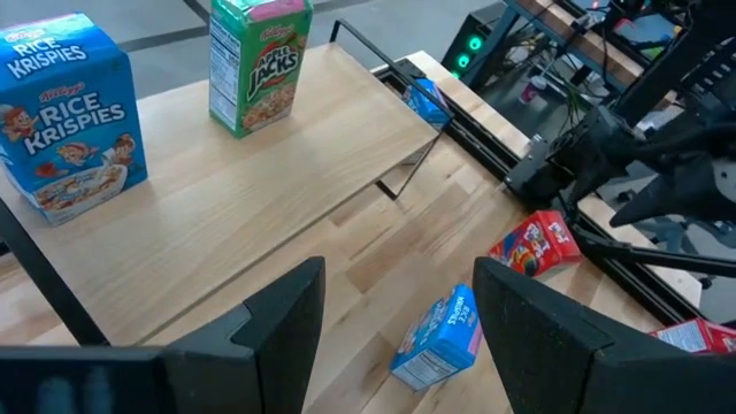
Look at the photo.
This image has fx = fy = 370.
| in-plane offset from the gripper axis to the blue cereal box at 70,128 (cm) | left 19.0, up 2.6 |
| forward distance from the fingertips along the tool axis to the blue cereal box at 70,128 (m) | 0.127 |
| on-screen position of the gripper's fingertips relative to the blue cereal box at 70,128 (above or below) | below |
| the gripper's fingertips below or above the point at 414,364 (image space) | above |
